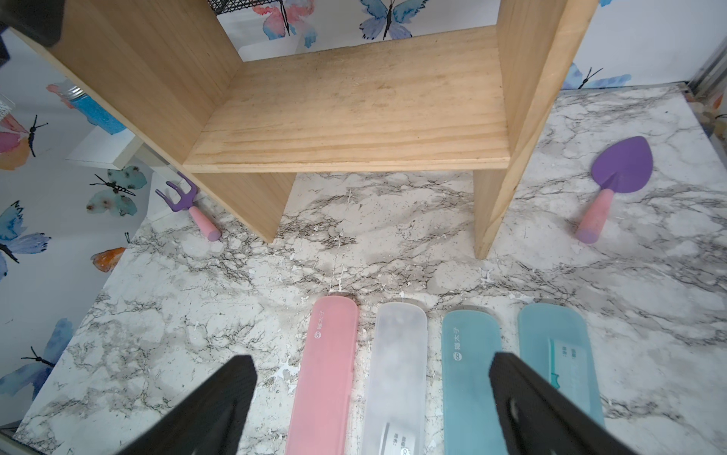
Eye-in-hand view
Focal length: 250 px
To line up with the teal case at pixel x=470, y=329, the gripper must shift right.
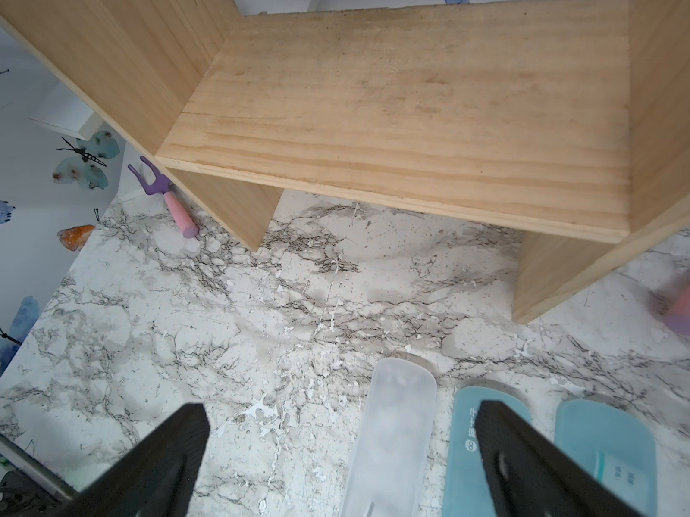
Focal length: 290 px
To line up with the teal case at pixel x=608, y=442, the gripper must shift right.
